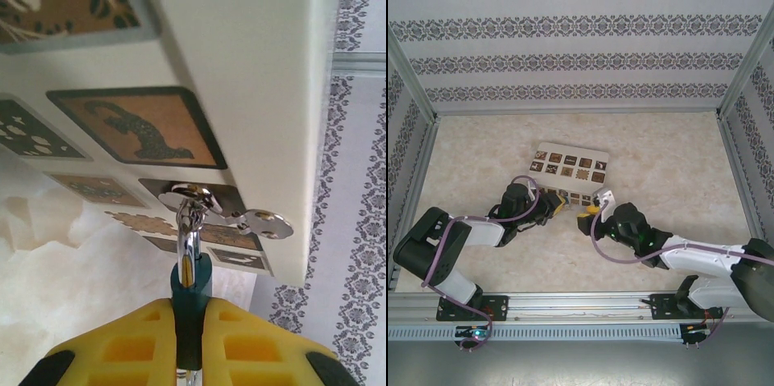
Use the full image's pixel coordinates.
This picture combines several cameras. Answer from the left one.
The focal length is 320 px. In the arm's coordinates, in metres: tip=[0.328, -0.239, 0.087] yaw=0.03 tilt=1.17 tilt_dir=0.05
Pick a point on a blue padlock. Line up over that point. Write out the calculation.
Blue padlock: pixel (190, 297)
Spot straight below the gripper: (11, 259)
Gap right in the picture ≈ -0.007 m, ignoring height (the point only appears right of the landing spot because of the viewpoint)
Gap up in the picture ≈ 0.015 m, ignoring height (the point only appears below the landing spot because of the viewpoint)
Picture right, in the arm's axes = (cos(yaw), sin(yaw)) = (cos(0.03), sin(0.03)) = (1.000, 0.030)
Picture up, in the arm's axes = (-sin(yaw), cos(yaw)) = (-0.030, 1.000)
Move = gap right × picture right + gap up × picture up = -0.007 × (1.000, 0.030) + 0.015 × (-0.030, 1.000) = (-0.007, 0.015) m
Goal = tip + move = (0.328, -0.239) + (-0.007, 0.015) = (0.321, -0.224) m
Distance to move = √((-0.007)² + 0.015²) = 0.017 m
Already lined up (within 0.02 m)? 0.017 < 0.02, so yes
